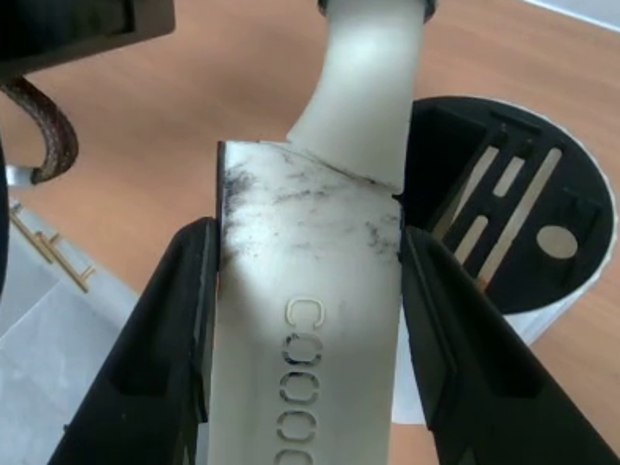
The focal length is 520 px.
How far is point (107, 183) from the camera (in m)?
0.56
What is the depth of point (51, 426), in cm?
118.9
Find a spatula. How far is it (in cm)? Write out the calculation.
Position in the image: (312, 333)
Edges: (221, 233), (398, 252)
Span in the image = sqrt((398 - 221)^2 + (252 - 233)^2) = 178 px
Physical span ≈ 4.4 cm
Distance = focal length * physical span / span in the image = 520 * 4.4 / 178 = 12.9 cm
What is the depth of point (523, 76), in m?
0.60
